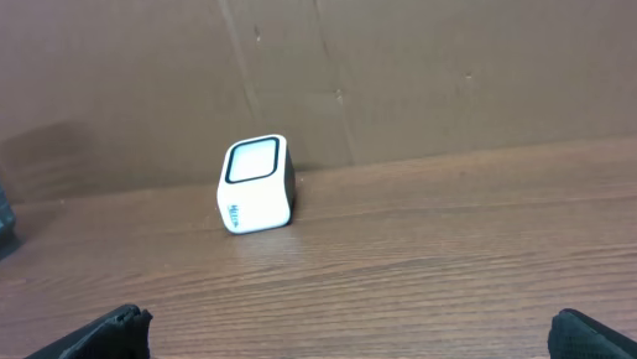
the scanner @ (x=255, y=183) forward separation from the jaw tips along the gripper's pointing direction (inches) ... 15.2
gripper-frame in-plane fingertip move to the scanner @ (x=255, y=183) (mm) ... left by 133, down by 141
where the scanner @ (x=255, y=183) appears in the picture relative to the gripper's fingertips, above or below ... above
